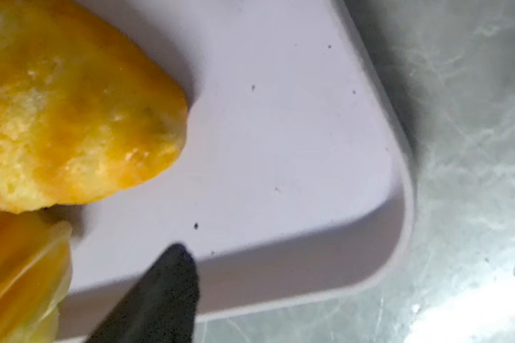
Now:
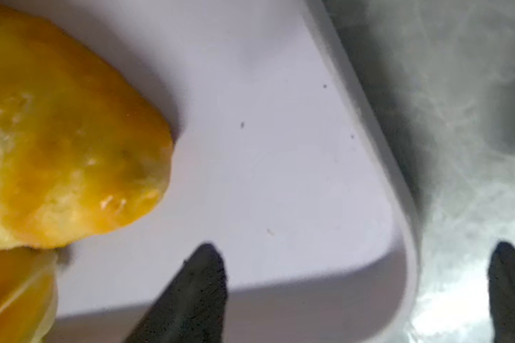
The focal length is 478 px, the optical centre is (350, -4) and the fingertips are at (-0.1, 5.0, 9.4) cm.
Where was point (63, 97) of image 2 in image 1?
[90, 61]
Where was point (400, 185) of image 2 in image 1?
[398, 133]
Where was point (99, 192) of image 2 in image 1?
[125, 145]
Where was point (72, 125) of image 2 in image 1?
[99, 85]
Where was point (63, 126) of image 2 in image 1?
[91, 86]
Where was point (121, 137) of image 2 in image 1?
[144, 97]
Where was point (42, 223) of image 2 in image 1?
[71, 175]
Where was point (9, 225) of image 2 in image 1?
[40, 178]
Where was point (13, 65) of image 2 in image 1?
[43, 34]
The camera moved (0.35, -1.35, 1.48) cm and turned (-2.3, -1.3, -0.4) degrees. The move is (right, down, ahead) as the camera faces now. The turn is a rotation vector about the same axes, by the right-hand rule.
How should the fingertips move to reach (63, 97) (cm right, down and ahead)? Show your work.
Match in image 1: (90, 61)
Lens distortion: small
Corrected for the turn = (90, 61) rotated by (2.3, 1.3, 0.4) degrees = (105, 39)
Shift in y = 39 - 97 = -58 px
Pixels from centre = 39 - (-4) = 43 px
Depth = (focal length * move down - pixels from centre * move ahead) / shift = (478 * (-1.35) - 43 * 1.48) / (-58) = (-645.3 - 63.64) / (-58) = -708.94 / (-58) = 12.2 cm
Right of the camera ~ -7.4 cm
Down from the camera ~ 2.4 cm
Offset = (right, down, depth) - fingertips = (-7.4, 2.4, 12.2) - (-0.1, 5.0, 9.4) = (-7.3, -2.6, 2.8) cm
Between the fingers? no
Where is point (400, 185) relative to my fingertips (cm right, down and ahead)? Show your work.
Match in image 1: (398, 133)
Lens distortion: small
Corrected for the turn = (398, 133) rotated by (2.3, 1.3, 0.4) degrees = (408, 113)
Shift in y = 113 - 185 = -72 px
Pixels from centre = 113 - (-4) = 117 px
Depth = (focal length * move down - pixels from centre * move ahead) / shift = (478 * (-1.35) - 117 * 1.48) / (-72) = (-645.3 - 173.16) / (-72) = -818.46 / (-72) = 11.4 cm
Right of the camera ~ 1.2 cm
Down from the camera ~ 4.2 cm
Offset = (right, down, depth) - fingertips = (1.2, 4.2, 11.4) - (-0.1, 5.0, 9.4) = (1.3, -0.8, 2.0) cm
Between the fingers? no
